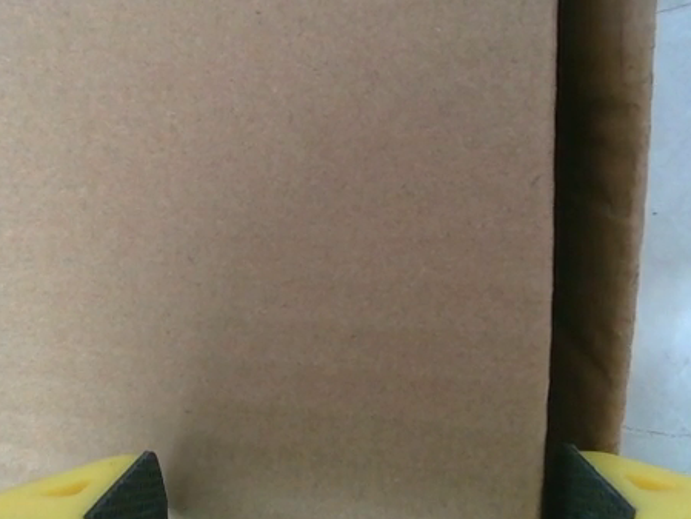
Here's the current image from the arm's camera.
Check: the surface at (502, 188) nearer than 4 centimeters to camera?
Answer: no
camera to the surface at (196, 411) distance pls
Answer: 10.2 centimeters
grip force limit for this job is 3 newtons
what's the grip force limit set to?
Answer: the grip force limit is 3 newtons.
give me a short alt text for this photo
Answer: a gripper with yellow and black fingers close over brown cardboard.
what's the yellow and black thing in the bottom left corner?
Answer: a gripper finger
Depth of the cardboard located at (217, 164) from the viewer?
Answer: 9.6 centimeters
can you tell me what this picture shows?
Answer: a close-up of a brown cardboard box or panel on a pale grey surface, with yellow and black gripper fingers at the bottom corners.
